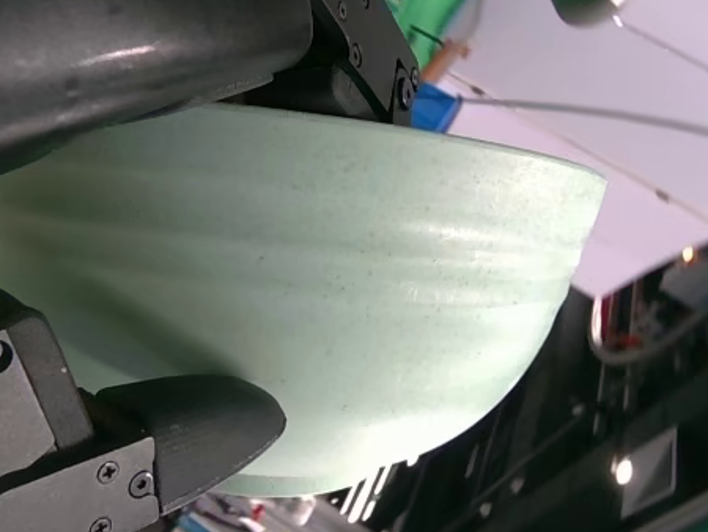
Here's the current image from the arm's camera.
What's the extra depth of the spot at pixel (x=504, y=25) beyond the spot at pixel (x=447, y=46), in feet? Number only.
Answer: 2.2
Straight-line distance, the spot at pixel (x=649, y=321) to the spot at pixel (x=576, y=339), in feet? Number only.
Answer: 2.1
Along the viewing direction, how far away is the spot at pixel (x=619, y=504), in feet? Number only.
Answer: 12.9
